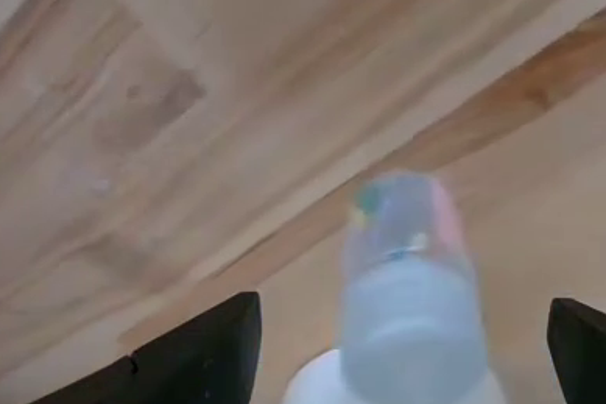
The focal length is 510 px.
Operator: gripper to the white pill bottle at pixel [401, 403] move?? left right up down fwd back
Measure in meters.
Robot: 0.002 m to the left, then 0.021 m down, then 0.000 m forward
